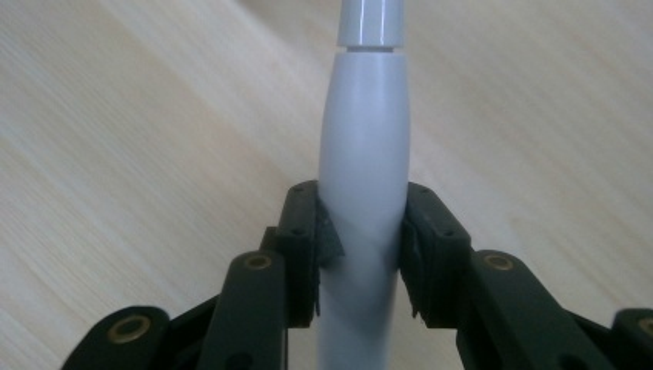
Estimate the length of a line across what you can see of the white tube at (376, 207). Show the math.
Physical size ≈ 2.1 cm
Endpoints: (325, 206), (404, 209)
Size in pixels = sqrt((404 - 325)^2 + (209 - 206)^2) = 79 px
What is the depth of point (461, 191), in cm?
18.2
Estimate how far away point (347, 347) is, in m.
0.10
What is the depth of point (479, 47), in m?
0.18
